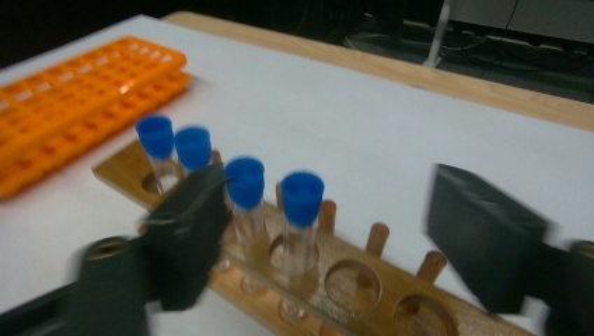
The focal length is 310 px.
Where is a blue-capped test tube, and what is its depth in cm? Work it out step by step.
Location: (192, 136)
Edge pixels: (178, 153), (210, 143)
Apparent span = sqrt((210 - 178)^2 + (153 - 143)^2) = 34 px
Actual span: about 1.5 cm
Depth = focal length * actual span / apparent span = 310 * 1.5 / 34 = 13.7 cm
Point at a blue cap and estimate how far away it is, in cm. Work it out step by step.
Location: (301, 185)
Edge pixels: (303, 172), (303, 227)
Apparent span = 227 - 172 = 55 px
Actual span: about 2.1 cm
Depth = focal length * actual span / apparent span = 310 * 2.1 / 55 = 11.8 cm
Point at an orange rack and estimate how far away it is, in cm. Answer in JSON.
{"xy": [69, 105], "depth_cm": 30.5}
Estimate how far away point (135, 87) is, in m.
0.33
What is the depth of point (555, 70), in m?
1.56
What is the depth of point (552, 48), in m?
1.67
